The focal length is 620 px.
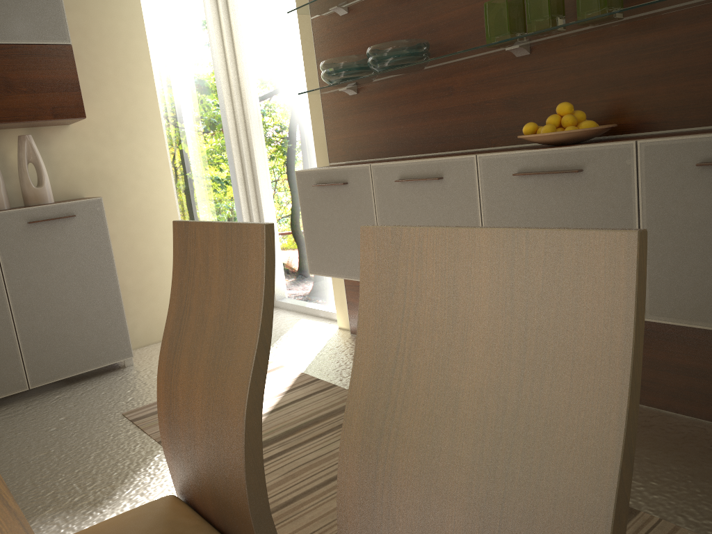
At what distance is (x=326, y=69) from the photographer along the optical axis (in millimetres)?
2974

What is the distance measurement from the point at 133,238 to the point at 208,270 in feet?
10.2

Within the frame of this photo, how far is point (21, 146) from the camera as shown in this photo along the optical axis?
3370 millimetres

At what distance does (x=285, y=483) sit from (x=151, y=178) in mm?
2553

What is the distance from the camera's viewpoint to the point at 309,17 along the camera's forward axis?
138 inches

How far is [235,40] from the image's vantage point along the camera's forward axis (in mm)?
4361

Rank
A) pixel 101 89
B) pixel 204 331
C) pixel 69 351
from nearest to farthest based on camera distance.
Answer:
pixel 204 331, pixel 69 351, pixel 101 89

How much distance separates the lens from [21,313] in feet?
10.8

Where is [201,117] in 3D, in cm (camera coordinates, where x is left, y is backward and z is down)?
(109, -435, -106)

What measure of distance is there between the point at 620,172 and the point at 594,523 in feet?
5.25

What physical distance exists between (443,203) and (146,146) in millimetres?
2323

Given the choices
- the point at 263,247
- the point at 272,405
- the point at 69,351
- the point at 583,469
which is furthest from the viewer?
the point at 69,351

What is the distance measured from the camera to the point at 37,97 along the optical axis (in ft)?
10.7

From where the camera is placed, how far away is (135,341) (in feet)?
13.3

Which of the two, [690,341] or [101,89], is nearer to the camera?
[690,341]

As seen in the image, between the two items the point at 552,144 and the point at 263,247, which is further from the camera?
the point at 552,144

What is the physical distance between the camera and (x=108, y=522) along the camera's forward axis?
1175 mm

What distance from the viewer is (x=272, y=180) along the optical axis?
4.41 meters

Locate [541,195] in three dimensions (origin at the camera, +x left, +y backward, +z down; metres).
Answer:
(-0.65, -2.16, -0.25)

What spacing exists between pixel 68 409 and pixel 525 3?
2841mm

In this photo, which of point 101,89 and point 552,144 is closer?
point 552,144

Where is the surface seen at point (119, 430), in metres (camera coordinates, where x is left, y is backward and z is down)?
(1.07, -2.79, 0.74)

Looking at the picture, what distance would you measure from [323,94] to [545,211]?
178 cm
